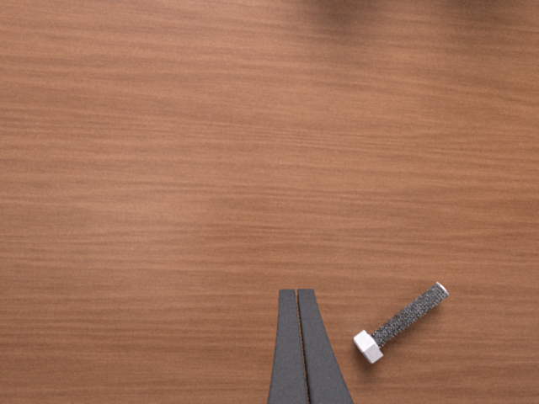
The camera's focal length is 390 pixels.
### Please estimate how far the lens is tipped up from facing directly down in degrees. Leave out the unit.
11

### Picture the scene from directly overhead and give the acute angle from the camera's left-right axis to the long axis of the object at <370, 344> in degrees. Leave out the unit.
37

